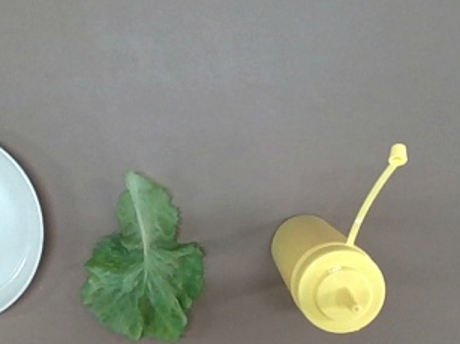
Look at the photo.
Does the leaf located at column 143, row 286 measure wider than 20cm across?
[A] No [B] Yes
A
Please give distance of the leaf located at column 143, row 286 from the yellow squeeze bottle located at column 336, row 283.
[A] 130.8cm [B] 39.8cm [C] 22.0cm [D] 72.2cm
C
